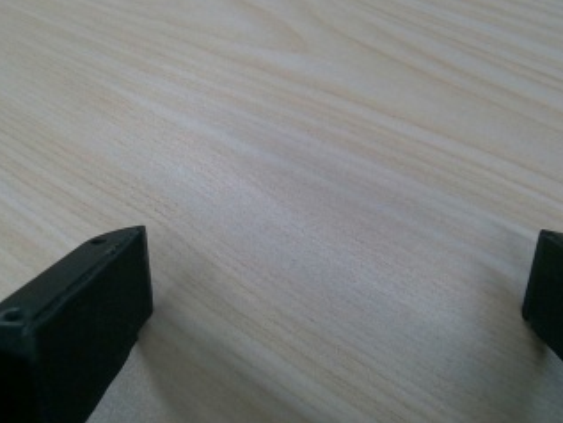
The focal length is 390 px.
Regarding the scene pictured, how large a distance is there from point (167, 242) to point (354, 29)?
0.10 metres

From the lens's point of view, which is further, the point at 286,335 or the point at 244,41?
the point at 244,41

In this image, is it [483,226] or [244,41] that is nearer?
[483,226]

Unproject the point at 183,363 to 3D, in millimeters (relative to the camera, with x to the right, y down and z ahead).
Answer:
(-23, 36, 92)

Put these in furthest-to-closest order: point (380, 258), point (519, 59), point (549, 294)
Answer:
point (519, 59) → point (380, 258) → point (549, 294)

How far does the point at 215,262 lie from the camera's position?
0.10m

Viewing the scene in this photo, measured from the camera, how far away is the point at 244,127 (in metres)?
0.12

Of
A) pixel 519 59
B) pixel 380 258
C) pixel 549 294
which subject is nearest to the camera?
pixel 549 294

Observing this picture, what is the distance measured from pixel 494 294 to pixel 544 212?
3.1cm

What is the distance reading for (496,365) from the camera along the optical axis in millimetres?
89

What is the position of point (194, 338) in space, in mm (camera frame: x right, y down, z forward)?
(-21, 31, 94)

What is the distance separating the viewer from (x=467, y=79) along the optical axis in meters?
0.13

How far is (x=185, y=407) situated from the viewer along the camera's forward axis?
8.8 cm

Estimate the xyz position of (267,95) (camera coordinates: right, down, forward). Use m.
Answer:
(-0.005, -0.039, 0.128)

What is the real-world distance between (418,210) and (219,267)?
0.06 m

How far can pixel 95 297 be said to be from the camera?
65 millimetres

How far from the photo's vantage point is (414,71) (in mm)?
132

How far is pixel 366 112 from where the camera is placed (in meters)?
0.12

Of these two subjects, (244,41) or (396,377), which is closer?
(396,377)

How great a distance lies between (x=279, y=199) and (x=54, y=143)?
0.07 meters

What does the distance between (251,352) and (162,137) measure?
0.231 ft

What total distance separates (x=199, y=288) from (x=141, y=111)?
0.210 ft

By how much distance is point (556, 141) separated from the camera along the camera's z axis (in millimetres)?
117
